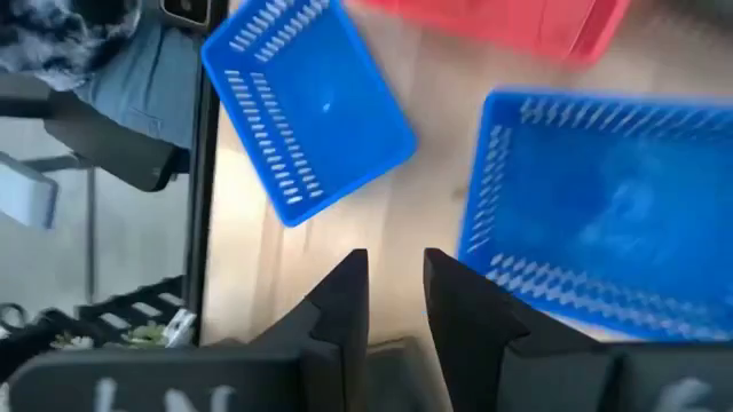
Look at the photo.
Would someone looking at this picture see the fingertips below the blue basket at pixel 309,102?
yes

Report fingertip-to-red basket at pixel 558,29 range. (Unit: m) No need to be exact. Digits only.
0.20

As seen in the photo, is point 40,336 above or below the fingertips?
below

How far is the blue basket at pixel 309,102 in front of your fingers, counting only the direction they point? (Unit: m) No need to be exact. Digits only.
0.22

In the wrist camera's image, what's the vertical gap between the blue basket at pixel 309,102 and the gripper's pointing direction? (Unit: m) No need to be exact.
up by 0.03

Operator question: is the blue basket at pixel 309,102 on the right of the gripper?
no

